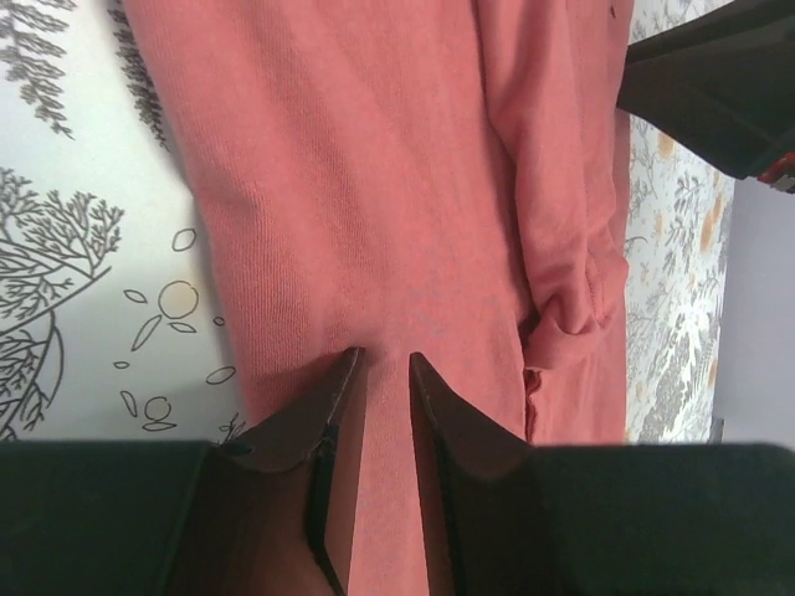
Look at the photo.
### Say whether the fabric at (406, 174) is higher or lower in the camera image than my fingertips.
The fabric at (406, 174) is higher in the camera image.

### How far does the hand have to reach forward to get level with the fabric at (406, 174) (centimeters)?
That'd be 4.6 centimeters.

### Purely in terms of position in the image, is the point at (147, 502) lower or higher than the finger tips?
The point at (147, 502) is lower in the image.

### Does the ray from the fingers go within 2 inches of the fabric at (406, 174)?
yes

